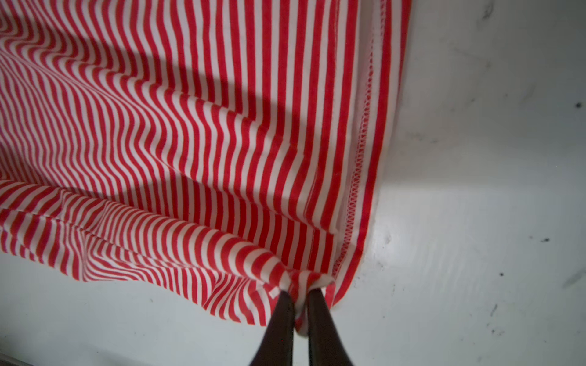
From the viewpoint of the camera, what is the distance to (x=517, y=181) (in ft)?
0.344

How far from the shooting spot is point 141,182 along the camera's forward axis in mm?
162

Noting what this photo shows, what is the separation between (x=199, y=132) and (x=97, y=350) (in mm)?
360

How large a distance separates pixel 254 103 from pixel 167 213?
11.3 cm

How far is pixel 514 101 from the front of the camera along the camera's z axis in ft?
0.311

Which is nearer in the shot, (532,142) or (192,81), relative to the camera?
(532,142)

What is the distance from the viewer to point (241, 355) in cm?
20.8

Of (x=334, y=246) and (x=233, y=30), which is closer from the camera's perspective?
(x=233, y=30)

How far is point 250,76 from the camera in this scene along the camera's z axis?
0.119 m

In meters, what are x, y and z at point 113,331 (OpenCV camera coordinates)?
(-0.232, 0.178, 0.254)

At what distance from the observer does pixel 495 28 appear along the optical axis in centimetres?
8.8

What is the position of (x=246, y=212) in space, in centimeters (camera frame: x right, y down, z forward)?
(-3.8, 2.3, 14.7)

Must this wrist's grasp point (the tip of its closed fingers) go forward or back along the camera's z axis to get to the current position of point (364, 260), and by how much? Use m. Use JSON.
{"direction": "forward", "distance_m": 0.046}

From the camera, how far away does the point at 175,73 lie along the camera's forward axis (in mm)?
130

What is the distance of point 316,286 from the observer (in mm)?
88

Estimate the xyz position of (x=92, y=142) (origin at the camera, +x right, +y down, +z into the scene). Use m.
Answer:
(-0.165, -0.027, 0.162)

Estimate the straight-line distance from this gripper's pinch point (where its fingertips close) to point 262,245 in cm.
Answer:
6.1

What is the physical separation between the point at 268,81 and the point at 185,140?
0.232ft

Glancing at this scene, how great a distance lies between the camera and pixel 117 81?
13.6 cm

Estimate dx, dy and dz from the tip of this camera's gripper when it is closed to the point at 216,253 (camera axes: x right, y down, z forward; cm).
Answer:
(-5.5, -0.3, 4.3)

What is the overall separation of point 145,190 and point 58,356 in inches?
15.32

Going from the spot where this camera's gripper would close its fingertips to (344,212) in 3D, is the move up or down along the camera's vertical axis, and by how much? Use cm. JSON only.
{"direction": "up", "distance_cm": 3.0}

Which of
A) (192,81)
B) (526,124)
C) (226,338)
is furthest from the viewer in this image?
(226,338)

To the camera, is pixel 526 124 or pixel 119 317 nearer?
pixel 526 124

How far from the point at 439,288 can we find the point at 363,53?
14.3 cm

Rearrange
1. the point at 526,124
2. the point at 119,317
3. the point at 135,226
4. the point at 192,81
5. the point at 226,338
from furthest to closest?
the point at 119,317 > the point at 226,338 > the point at 135,226 > the point at 192,81 > the point at 526,124

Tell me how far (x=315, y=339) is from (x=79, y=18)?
0.710ft
